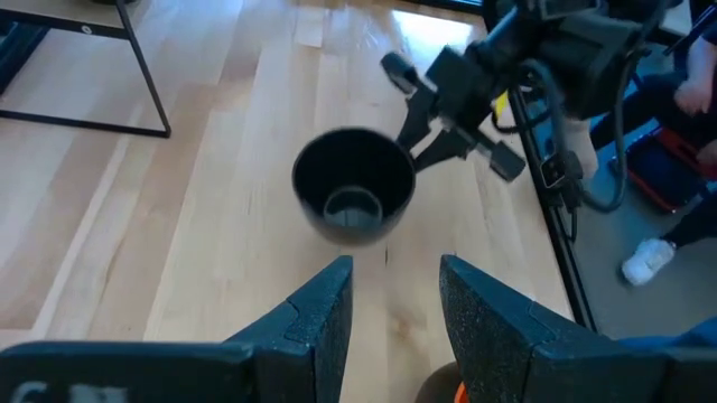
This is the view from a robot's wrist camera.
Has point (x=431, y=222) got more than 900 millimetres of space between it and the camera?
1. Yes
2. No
2
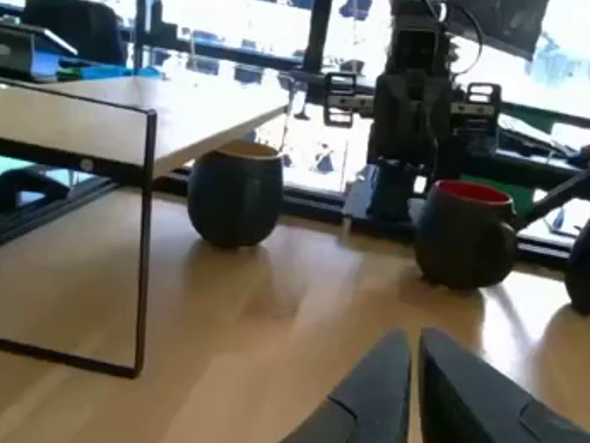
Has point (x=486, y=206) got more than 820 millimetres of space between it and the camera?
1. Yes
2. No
2
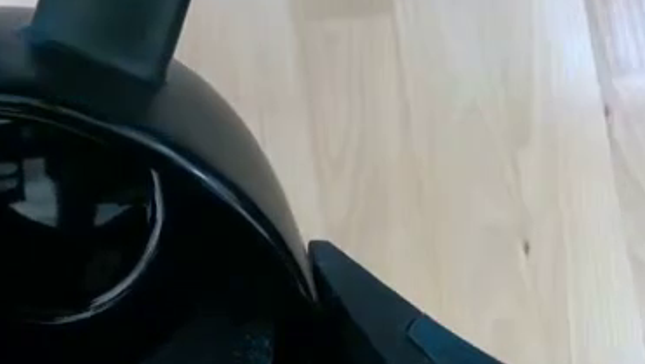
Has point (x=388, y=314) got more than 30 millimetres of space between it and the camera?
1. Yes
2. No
1
